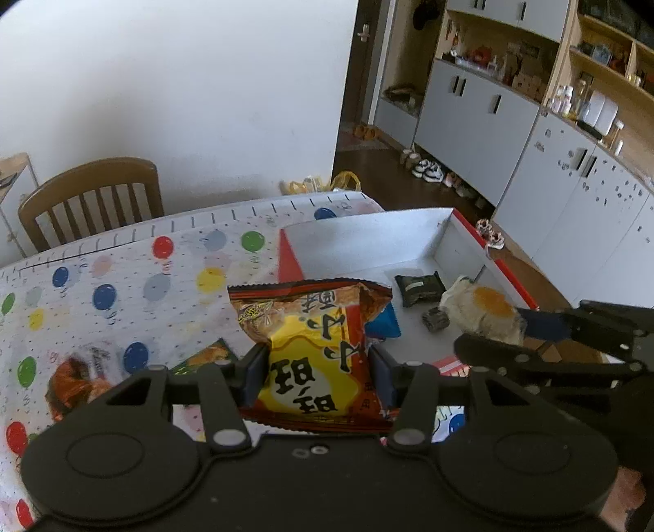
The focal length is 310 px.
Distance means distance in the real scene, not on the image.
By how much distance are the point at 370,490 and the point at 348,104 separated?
3147 millimetres

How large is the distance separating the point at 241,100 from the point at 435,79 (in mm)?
1709

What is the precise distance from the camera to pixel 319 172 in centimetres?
133.4

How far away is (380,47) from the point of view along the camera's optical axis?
2.15 metres

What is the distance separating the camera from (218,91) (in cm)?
87.9

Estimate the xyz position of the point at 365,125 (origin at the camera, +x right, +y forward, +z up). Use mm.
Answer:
(438, 2765, 1544)

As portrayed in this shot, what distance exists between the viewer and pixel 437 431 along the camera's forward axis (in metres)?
0.31

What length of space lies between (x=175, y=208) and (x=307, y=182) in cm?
59.9

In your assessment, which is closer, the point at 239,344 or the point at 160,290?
the point at 239,344

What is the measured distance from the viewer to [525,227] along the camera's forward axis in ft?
5.23

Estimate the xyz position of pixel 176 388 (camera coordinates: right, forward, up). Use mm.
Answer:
(-45, 83, -34)

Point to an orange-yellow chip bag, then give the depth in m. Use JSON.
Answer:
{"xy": [311, 348], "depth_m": 0.138}

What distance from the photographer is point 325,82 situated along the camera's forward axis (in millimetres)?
1013

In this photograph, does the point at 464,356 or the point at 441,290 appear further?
the point at 441,290

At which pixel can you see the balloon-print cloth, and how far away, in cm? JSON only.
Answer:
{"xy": [123, 287], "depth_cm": 39.4}

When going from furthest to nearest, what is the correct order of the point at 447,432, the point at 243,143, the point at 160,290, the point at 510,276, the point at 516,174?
the point at 516,174 → the point at 243,143 → the point at 160,290 → the point at 510,276 → the point at 447,432

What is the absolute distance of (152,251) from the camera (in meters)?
0.45

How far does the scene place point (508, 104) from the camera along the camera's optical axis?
140.6 centimetres

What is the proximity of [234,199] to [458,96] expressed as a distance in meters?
1.73
